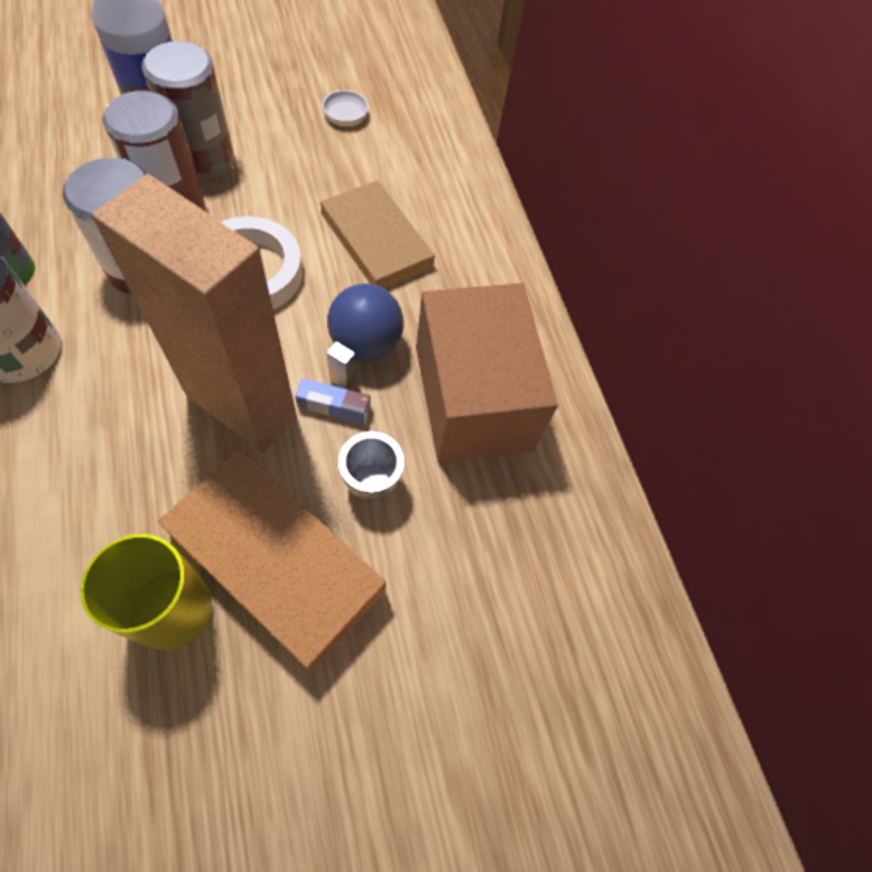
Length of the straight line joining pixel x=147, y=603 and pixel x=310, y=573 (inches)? 5.4 inches
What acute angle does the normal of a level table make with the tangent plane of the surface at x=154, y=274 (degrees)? 0 deg
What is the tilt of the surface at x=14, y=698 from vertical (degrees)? 90 deg
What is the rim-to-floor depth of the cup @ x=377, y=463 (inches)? 1.6 inches
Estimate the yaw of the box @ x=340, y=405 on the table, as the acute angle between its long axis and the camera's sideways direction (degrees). 13 deg
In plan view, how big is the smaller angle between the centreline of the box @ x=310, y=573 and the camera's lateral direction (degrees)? 41 deg
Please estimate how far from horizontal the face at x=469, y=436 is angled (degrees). 90 deg
